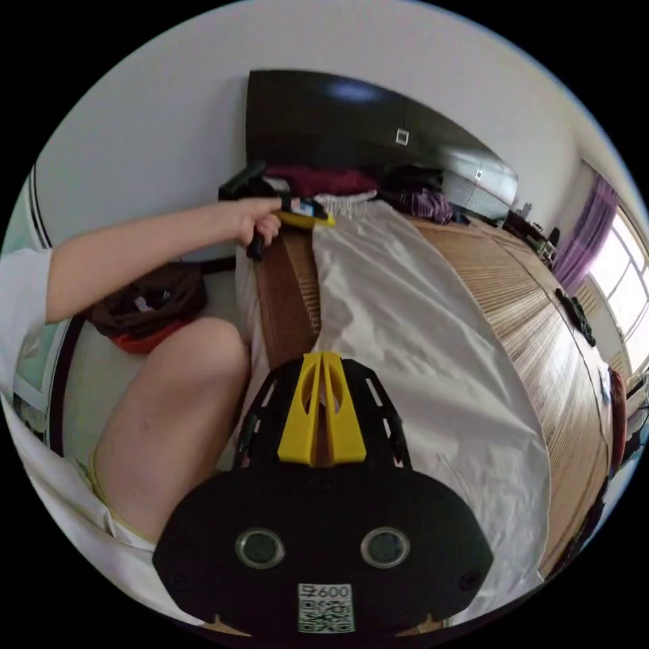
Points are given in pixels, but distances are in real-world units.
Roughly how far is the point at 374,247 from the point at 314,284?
0.539 ft

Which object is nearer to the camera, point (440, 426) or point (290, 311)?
point (440, 426)

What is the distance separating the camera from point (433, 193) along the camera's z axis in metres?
0.691

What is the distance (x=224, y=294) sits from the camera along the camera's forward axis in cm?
131.5

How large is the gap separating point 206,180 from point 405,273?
129.8 cm

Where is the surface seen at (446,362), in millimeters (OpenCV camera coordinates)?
(197, 45, 263)

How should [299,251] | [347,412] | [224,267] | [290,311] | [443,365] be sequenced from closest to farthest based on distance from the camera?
[347,412] → [443,365] → [290,311] → [299,251] → [224,267]

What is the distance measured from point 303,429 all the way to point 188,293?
4.112ft

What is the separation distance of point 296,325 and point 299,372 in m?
0.211

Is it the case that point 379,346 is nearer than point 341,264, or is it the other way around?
point 379,346

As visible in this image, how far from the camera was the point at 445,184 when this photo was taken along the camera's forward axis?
101.1cm

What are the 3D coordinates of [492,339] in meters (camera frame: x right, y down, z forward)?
(0.318, 0.011, 0.274)

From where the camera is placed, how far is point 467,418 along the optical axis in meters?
0.216

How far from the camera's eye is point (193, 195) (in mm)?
881

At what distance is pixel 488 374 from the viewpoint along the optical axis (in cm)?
24.9

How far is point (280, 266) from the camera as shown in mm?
393

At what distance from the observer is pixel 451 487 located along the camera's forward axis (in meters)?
0.166

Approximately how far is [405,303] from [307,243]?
0.280 meters

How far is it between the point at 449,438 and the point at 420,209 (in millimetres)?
875

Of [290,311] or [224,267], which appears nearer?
[290,311]

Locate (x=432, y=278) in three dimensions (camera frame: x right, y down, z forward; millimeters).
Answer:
(236, -116, 359)

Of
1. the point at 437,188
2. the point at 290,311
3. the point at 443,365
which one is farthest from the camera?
the point at 437,188

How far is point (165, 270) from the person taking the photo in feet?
3.398
